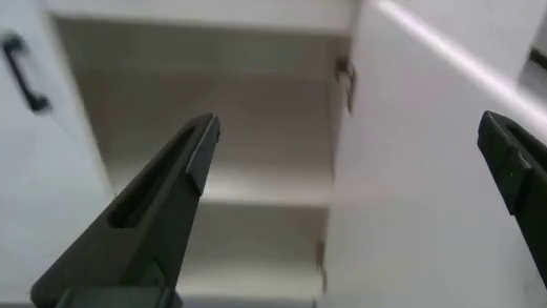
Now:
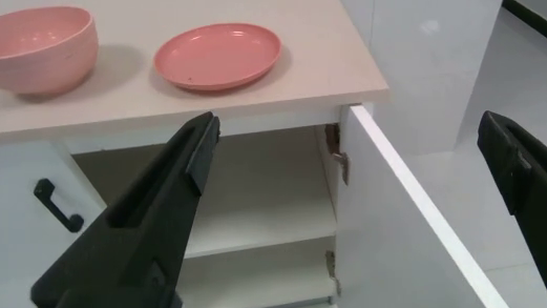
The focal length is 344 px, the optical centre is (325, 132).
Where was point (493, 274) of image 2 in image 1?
out of view
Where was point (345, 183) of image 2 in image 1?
[350, 113]
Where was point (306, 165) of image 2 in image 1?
[309, 134]
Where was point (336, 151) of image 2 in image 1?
[344, 70]
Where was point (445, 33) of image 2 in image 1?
[474, 45]
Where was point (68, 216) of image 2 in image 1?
[34, 91]
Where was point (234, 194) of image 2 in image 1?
[225, 148]
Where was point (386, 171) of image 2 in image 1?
[401, 35]
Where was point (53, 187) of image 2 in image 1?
[22, 46]
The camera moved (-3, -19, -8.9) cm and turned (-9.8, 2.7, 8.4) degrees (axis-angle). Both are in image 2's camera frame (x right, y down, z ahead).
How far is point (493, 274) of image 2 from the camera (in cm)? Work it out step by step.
Match in image 1: out of view, so can't triangulate
Estimated depth ~ 101.2 cm
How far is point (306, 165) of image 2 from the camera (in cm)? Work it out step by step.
Match in image 1: (309, 134)
Lens distortion: small
Corrected for the turn = (309, 134) rotated by (9.8, -2.7, -8.4) degrees = (289, 78)
Disparity in y = 78 - 165 = -87 px
Pixels from centre = 78 - 132 = -54 px
Depth = (focal length * move down - pixels from centre * move ahead) / disparity = (344 * (-19) - (-54) * (-8.9)) / (-87) = (-6536 - 480.6) / (-87) = -7016.6 / (-87) = 80.7 cm
